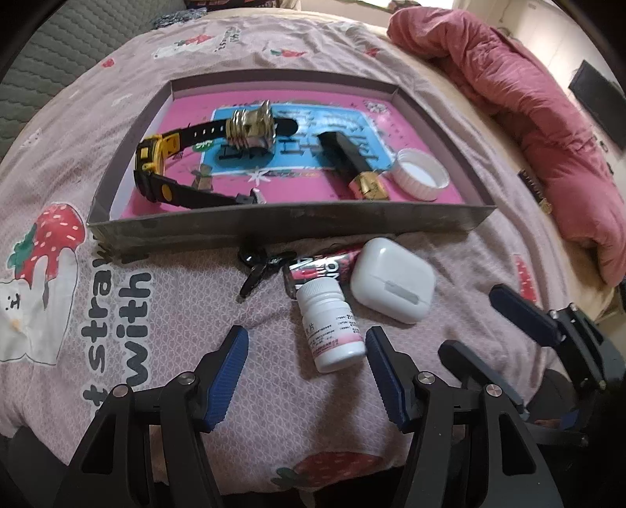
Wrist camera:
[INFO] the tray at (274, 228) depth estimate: 13.6 cm
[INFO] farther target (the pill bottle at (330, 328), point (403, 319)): point (403, 319)
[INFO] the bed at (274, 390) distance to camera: 11.6 cm
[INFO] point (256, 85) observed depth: 22.6 cm
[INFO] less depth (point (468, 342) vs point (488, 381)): point (488, 381)
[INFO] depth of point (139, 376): 10.1 cm
